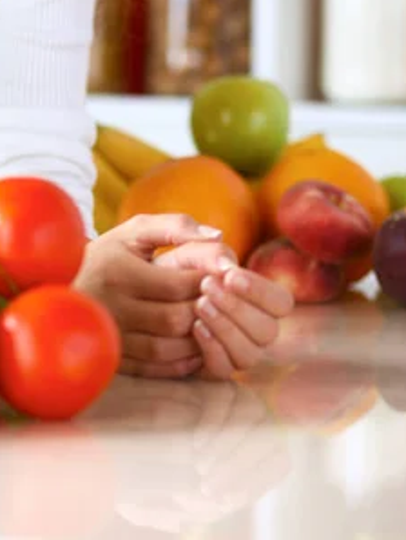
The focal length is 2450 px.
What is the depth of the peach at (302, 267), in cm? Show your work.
Opposite edges: (251, 253), (342, 296)
True size ~ 5.6 cm
Size in the image = sqrt((342 - 251)**2 + (296 - 253)**2) = 101 px
Distance = focal length * true size / size in the image = 2450 * 5.6 / 101 = 135.8 cm
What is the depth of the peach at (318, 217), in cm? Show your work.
Opposite edges: (274, 222), (371, 222)
True size ~ 5.4 cm
Size in the image = 371 - 274 = 97 px
Distance = focal length * true size / size in the image = 2450 * 5.4 / 97 = 136.4 cm
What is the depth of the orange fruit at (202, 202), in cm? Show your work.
Opposite edges: (126, 191), (258, 235)
True size ~ 7.8 cm
Size in the image = sqrt((258 - 126)**2 + (235 - 191)**2) = 139 px
Distance = focal length * true size / size in the image = 2450 * 7.8 / 139 = 137.5 cm
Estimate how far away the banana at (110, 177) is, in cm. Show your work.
Opposite edges: (93, 150), (116, 212)
True size ~ 4.2 cm
Size in the image = sqrt((116 - 93)**2 + (212 - 150)**2) = 66 px
Distance = focal length * true size / size in the image = 2450 * 4.2 / 66 = 155.9 cm
